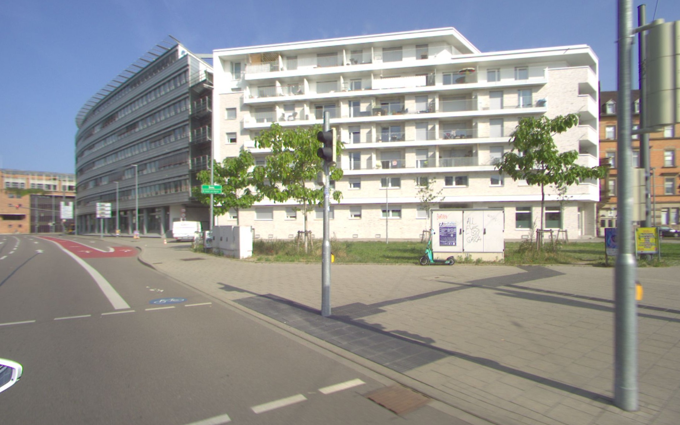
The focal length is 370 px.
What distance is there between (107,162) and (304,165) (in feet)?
206

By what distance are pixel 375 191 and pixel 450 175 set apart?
8063mm

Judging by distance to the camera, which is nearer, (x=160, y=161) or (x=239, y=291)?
(x=239, y=291)

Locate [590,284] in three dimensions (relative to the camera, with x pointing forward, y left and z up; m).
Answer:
(8.96, -6.25, -1.71)

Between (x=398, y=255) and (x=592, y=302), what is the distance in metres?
10.2

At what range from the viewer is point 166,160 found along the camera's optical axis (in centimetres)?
5003

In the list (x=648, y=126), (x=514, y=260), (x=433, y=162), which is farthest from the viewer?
(x=433, y=162)

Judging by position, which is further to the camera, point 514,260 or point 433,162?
point 433,162

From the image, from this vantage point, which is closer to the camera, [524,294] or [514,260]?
[524,294]

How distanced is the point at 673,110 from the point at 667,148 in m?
61.1

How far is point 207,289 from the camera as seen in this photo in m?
9.28

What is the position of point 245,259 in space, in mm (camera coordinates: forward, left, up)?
(15114, 3885, -1856)

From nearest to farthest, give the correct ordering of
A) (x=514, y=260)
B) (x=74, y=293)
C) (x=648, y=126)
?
(x=648, y=126)
(x=74, y=293)
(x=514, y=260)

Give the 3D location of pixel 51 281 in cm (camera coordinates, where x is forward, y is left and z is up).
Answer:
(1044, 815, -187)

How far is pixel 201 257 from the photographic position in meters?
17.1

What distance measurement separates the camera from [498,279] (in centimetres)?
948

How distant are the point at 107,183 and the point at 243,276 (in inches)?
2688

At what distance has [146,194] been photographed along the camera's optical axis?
5440 cm

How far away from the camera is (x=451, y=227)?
1318cm

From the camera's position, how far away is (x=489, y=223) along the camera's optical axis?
511 inches

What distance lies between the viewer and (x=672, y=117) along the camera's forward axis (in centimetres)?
294

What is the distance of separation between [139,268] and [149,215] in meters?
47.0

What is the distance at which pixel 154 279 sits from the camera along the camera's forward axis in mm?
10908
